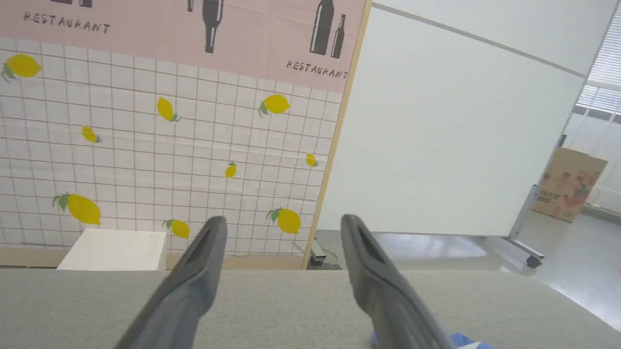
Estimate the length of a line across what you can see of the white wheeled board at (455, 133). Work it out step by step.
Physical size ≈ 80.7 cm
Endpoints: (431, 233), (479, 36)
Apparent size = √((479 − 431)² + (233 − 36)²) = 203 px
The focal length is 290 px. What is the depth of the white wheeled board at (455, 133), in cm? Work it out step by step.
Distance = focal length × physical size ÷ apparent size = 290 × 80.7 ÷ 203 = 115.3 cm
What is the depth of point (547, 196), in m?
2.06
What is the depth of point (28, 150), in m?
0.69
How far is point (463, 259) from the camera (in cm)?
135.9
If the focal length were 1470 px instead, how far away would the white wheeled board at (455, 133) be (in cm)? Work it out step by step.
Distance = focal length × physical size ÷ apparent size = 1470 × 80.7 ÷ 203 = 584.4 cm
